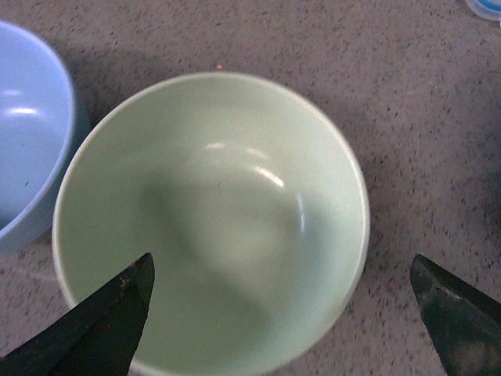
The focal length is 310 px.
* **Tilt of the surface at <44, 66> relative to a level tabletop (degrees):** 70°
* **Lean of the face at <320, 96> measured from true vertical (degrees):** 90°
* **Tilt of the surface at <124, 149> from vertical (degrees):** 15°
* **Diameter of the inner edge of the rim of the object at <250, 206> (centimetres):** 12.2cm
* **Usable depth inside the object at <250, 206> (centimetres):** 5.8cm
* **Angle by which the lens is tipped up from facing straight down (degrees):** 17°
